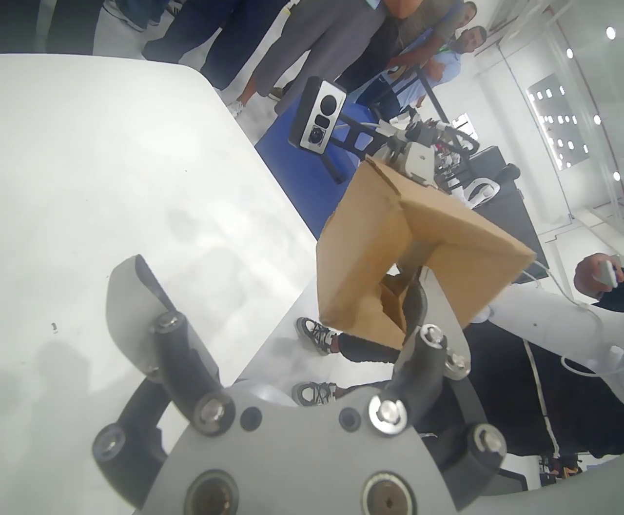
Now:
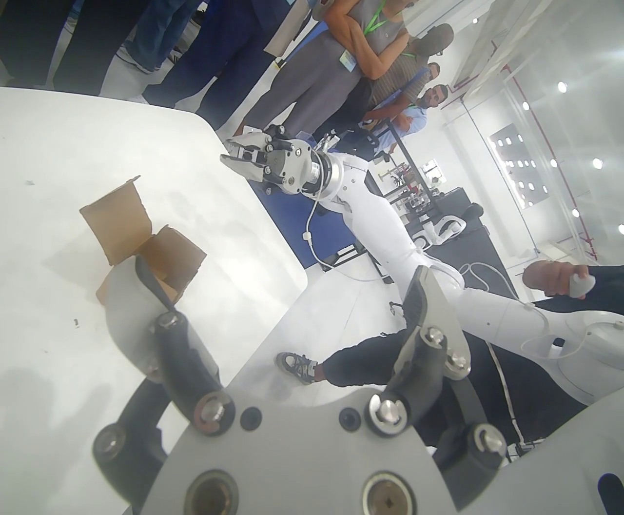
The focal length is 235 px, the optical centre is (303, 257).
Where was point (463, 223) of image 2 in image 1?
[496, 186]
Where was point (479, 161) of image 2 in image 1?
[516, 116]
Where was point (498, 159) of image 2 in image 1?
[537, 113]
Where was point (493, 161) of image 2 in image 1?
[530, 115]
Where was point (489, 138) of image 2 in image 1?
[527, 90]
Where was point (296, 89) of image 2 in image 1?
[309, 35]
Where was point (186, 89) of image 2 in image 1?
[191, 40]
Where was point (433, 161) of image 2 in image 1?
[464, 115]
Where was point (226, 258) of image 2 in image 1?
[234, 236]
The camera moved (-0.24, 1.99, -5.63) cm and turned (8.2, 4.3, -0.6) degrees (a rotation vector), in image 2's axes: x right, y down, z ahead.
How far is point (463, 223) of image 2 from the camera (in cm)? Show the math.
Same point in image 1: (496, 186)
Lens distortion: too large to triangulate
Depth ~ 286.9 cm
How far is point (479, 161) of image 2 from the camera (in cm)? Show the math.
Same point in image 1: (516, 116)
Lens distortion: too large to triangulate
Depth ~ 536.6 cm
